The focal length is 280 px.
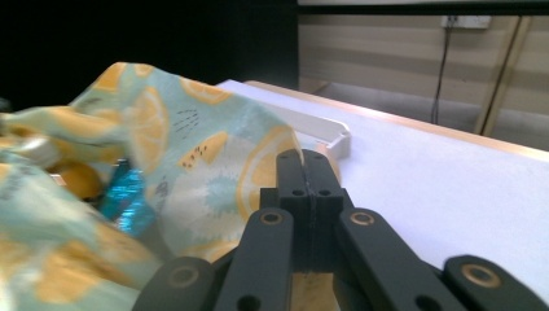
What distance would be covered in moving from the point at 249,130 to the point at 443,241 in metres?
0.246

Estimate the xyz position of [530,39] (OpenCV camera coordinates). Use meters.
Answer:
(1.020, -0.460, 1.116)

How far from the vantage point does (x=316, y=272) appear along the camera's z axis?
3.35 inches

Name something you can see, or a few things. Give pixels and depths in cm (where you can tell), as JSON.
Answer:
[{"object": "packet", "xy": [126, 195]}, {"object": "bag", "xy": [194, 141], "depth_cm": 15.2}]

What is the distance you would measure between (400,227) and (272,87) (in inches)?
19.93

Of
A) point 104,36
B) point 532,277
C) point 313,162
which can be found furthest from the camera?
point 104,36

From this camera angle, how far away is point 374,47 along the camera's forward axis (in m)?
1.503

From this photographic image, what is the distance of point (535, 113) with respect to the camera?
122.3cm

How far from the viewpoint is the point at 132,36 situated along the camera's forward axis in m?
1.082

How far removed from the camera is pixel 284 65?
150.4 centimetres

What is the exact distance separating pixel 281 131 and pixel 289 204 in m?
0.053

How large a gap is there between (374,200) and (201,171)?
251mm

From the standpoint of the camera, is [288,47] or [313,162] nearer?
[313,162]

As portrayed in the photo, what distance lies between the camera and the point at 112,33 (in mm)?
1028

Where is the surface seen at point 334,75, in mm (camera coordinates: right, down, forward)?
(378, -493, 1752)

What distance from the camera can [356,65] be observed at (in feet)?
5.312

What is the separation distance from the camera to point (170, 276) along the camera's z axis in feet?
0.172

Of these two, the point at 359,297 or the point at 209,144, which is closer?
the point at 359,297
